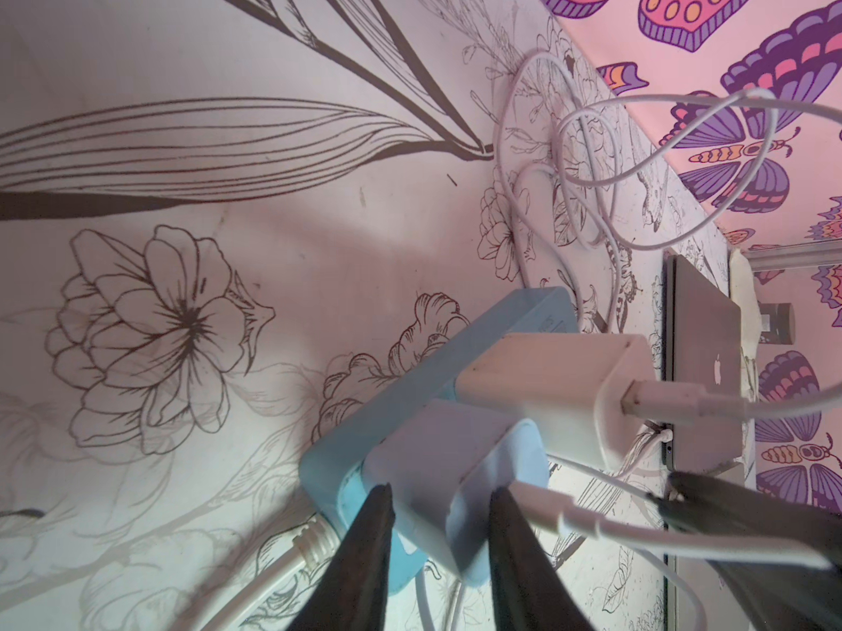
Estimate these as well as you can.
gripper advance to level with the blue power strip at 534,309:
10.0 centimetres.
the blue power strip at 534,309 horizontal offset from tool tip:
Right by 4.7 centimetres.
